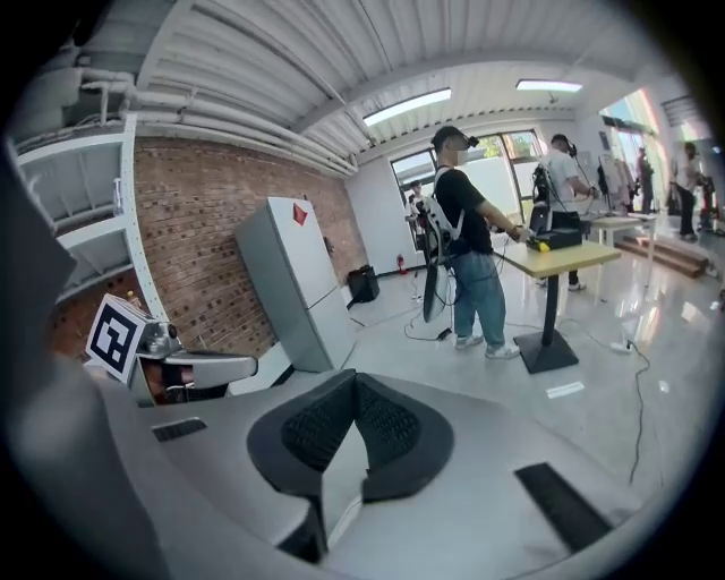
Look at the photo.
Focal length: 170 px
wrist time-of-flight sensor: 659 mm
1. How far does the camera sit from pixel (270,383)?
Looks like 1.37 m.
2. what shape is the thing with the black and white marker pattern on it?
a cube
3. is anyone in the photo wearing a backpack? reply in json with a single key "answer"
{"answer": "yes"}
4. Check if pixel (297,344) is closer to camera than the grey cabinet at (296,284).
No.
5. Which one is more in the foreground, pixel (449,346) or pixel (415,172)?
Pixel (449,346), I think.
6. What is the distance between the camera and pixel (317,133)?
Roughly 2.00 m.
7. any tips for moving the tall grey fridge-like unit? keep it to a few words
keep it upright, get help
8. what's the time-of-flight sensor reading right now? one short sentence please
the time-of-flight sensor reads 659 mm.
